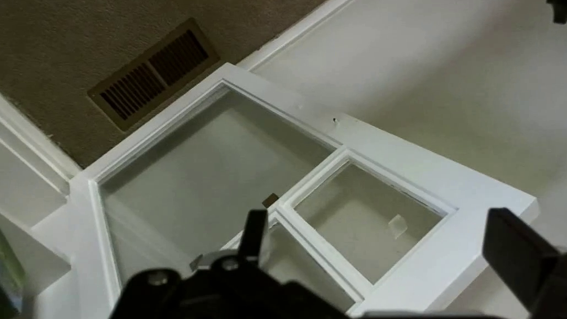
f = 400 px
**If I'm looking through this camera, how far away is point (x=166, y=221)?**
The depth is 812 millimetres.

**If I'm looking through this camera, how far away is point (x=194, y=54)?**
The depth is 1131 millimetres.

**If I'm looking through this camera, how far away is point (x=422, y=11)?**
The depth is 1004 millimetres.

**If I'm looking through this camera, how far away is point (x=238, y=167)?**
The depth is 837 millimetres.

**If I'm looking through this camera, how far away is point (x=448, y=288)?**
The depth is 370 millimetres.

